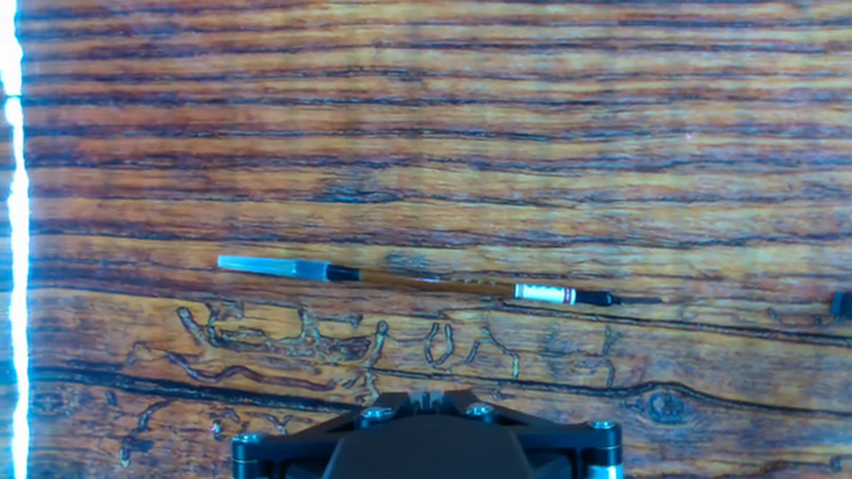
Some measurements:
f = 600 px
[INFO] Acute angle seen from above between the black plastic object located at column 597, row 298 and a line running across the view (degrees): 0
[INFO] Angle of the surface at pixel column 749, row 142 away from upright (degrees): 90
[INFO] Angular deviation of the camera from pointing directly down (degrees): 6
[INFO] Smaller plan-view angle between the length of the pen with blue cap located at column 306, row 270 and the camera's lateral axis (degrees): 6
